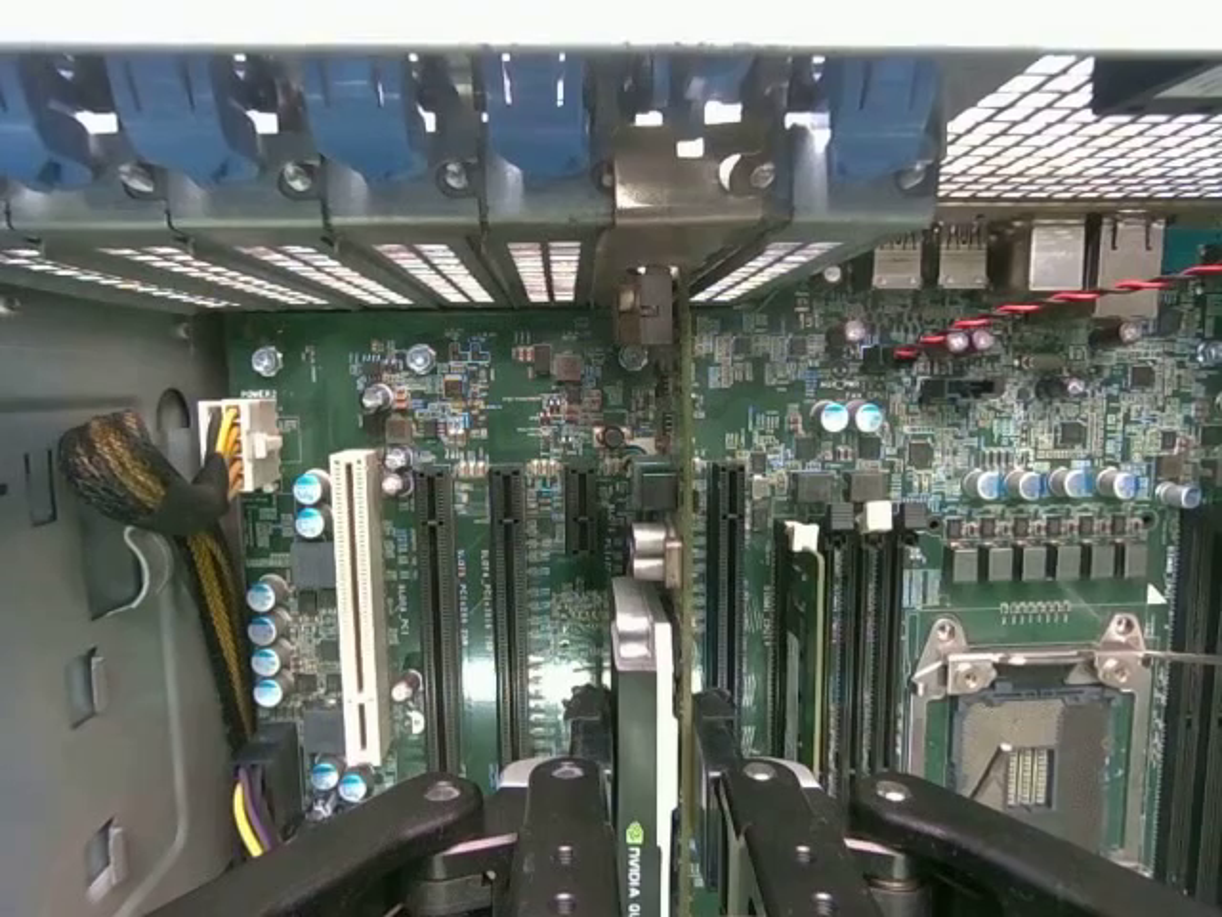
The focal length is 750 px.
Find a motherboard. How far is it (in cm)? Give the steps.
Pixel: (944, 495)
Endpoints: (246, 559), (1175, 578)
Size in the image = √((1175 − 246)² + (578 − 559)²) = 929 px
True size ≈ 27.5 cm
Depth = focal length × true size / size in the image = 750 × 27.5 / 929 = 22.2 cm
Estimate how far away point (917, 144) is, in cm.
9.2
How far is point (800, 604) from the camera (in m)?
0.203
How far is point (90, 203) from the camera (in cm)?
9.6
